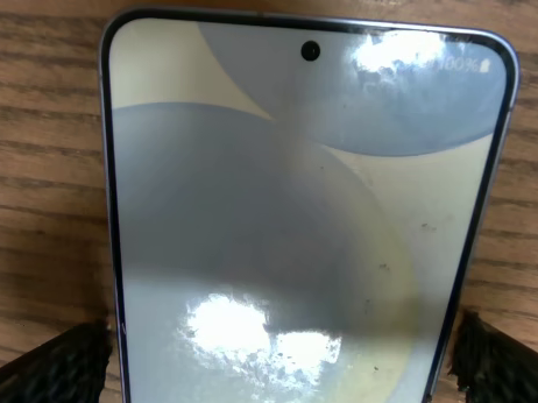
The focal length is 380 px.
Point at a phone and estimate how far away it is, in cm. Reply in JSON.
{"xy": [304, 132], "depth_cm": 7.5}
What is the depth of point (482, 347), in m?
0.08
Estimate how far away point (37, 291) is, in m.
0.09
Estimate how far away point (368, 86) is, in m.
0.07
